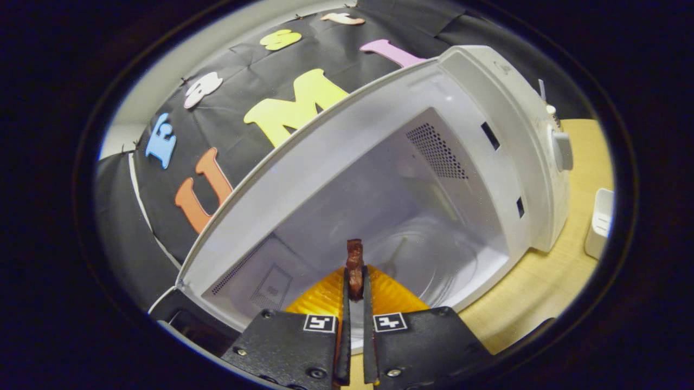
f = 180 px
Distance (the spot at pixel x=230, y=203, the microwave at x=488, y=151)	17.2 cm.
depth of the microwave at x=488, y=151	9.1 cm.
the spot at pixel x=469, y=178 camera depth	11.8 cm.
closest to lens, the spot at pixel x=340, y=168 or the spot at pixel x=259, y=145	The spot at pixel x=340, y=168.
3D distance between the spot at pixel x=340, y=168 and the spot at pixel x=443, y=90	8.9 cm.
